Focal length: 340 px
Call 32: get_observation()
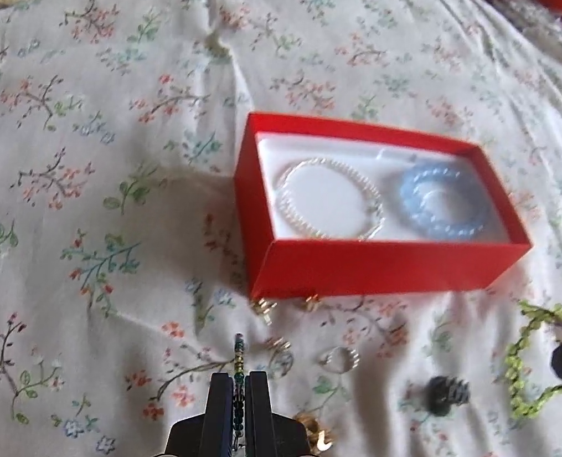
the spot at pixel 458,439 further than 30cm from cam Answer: nope
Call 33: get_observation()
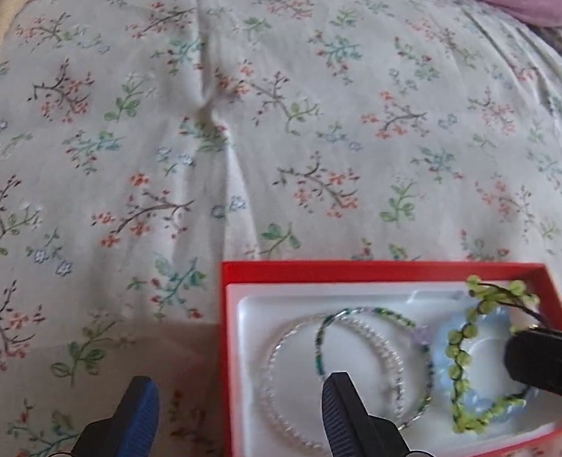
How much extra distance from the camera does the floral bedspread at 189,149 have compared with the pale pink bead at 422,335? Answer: approximately 8.9cm
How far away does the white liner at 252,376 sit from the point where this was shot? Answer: approximately 15.7cm
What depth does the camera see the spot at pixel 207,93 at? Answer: approximately 29.8cm
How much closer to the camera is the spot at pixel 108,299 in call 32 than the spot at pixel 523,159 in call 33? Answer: 11.7cm
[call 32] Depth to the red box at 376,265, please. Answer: approximately 21.8cm
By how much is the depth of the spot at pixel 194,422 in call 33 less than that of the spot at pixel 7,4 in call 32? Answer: 13.2cm
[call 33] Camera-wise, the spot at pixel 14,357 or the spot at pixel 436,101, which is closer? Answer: the spot at pixel 14,357
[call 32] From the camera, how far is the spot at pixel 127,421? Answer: approximately 17.3cm
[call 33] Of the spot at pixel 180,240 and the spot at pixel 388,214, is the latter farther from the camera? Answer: yep
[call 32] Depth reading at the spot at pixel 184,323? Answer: approximately 20.8cm
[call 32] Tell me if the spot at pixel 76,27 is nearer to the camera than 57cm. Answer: yep
